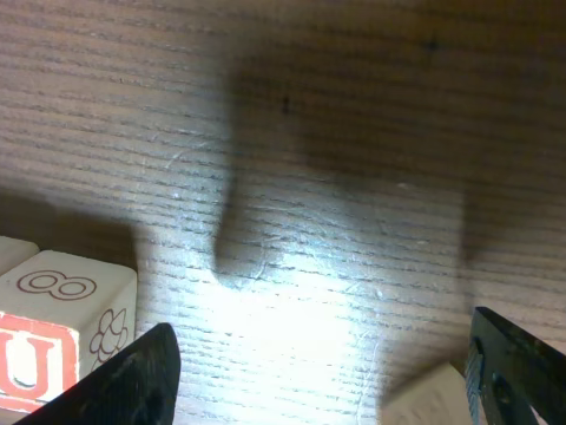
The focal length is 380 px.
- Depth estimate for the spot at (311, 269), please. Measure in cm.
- approx. 11.3 cm
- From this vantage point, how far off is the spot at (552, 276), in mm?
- approx. 104 mm
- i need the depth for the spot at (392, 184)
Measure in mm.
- approx. 102 mm
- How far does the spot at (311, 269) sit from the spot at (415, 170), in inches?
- approx. 1.6 in
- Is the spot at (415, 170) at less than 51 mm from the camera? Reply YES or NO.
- NO
